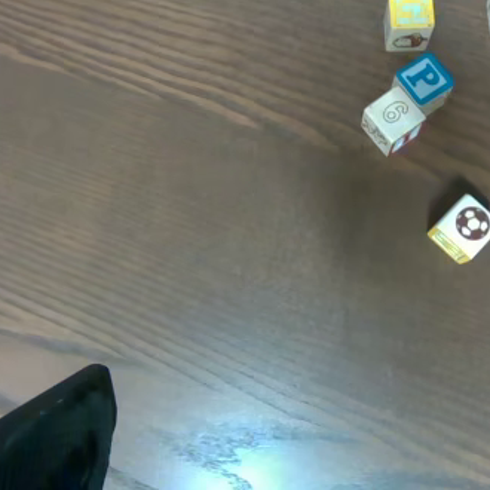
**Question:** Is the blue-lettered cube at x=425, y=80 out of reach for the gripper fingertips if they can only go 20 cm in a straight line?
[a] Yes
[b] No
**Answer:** a

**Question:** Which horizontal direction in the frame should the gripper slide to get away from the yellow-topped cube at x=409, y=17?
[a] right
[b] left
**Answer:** b

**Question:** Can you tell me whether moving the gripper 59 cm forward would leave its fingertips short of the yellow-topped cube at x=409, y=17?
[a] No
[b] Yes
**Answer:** a

